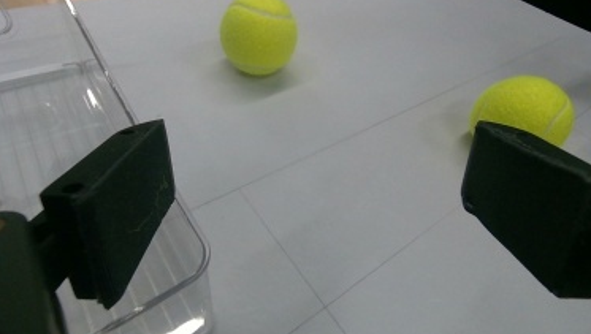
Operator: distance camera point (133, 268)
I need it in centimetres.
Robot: About 7.7 centimetres
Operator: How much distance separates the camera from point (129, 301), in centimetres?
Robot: About 17.2 centimetres
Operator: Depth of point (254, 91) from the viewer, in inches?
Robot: About 11.6 inches
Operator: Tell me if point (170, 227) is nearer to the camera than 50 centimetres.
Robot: Yes
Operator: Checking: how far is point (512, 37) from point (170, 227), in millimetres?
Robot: About 473 millimetres
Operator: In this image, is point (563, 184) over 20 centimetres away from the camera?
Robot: No
